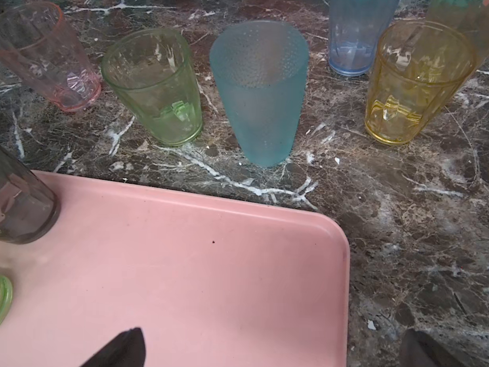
If one person said the frosted teal tumbler located at (260,91) is left of the pink tumbler located at (41,54) and another said the pink tumbler located at (41,54) is left of the frosted teal tumbler located at (260,91), which claim would be right, the first claim or the second claim?
1: the first claim 2: the second claim
-> 2
To pass between the pink tumbler located at (41,54) and the lilac-blue tumbler located at (367,8) without going around either, which side of the lilac-blue tumbler located at (367,8) should the fingers skim past, left or right?
1: right 2: left
-> 2
To pass between the frosted teal tumbler located at (260,91) and the lilac-blue tumbler located at (367,8) without going around either, which side of the lilac-blue tumbler located at (367,8) should the fingers skim past, left or right?
1: left 2: right
-> 1
Calling sorted(objects, key=lambda o: o.y) on pixel coordinates with y pointing down, which is last, the lilac-blue tumbler located at (367,8) or the frosted teal tumbler located at (260,91)?
1: the lilac-blue tumbler 2: the frosted teal tumbler
-> 2
